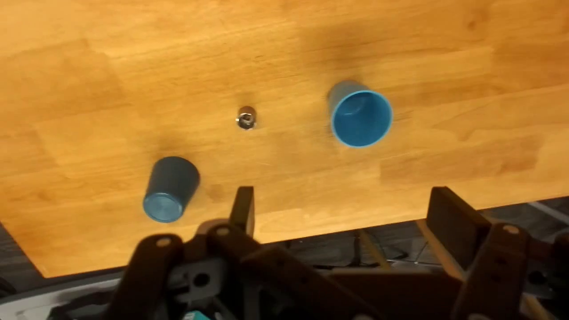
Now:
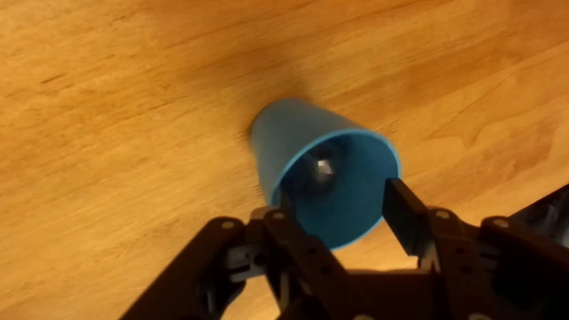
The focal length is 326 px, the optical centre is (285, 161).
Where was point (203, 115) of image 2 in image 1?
[310, 84]
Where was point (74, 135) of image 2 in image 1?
[258, 80]
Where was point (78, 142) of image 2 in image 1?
[258, 84]
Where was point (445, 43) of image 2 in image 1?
[446, 73]
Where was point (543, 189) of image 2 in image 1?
[531, 194]
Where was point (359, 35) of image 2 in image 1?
[394, 61]
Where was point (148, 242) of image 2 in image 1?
[269, 139]
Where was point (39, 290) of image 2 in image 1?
[221, 146]
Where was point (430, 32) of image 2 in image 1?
[437, 65]
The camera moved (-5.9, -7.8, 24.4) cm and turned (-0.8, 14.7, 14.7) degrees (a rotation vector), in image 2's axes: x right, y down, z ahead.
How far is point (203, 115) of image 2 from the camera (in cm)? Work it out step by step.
In image 1: (310, 84)
Lens distortion: small
Corrected for the turn = (310, 84) rotated by (0.8, -14.7, -14.7) degrees = (205, 84)
Disparity in y = 84 - 115 = -31 px
Pixels from centre = 84 - 161 = -77 px
Depth = (focal length × move down - pixels from centre × move ahead) / disparity = (326 × (-7.8) - (-77) × 24.4) / (-31) = (-2542.8 - (-1878.8)) / (-31) = -664 / (-31) = 21.4 cm
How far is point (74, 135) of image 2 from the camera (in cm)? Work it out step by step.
In image 1: (258, 80)
Lens distortion: small
Corrected for the turn = (258, 80) rotated by (0.8, -14.7, -14.7) degrees = (148, 91)
Disparity in x = 148 - 74 = 74 px
Pixels from centre = 148 - 285 = -137 px
Depth = (focal length × move right - pixels from centre × move ahead) / disparity = (326 × (-5.9) - (-137) × 24.4) / 74 = (-1923.4 - (-3342.8)) / 74 = 1419.4 / 74 = 19.2 cm
